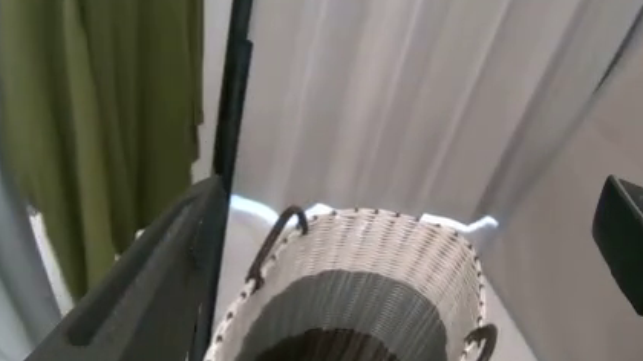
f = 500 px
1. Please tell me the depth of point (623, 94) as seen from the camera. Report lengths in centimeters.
Depth: 122.8 centimeters.
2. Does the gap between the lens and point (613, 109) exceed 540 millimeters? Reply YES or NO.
YES.
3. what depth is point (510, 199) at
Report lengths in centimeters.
I'd say 165.5 centimeters.
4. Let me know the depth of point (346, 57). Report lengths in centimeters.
124.9 centimeters from the camera.
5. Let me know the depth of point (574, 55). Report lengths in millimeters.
Point (574, 55) sits about 1346 millimeters away.
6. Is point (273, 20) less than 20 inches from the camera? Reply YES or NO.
NO.
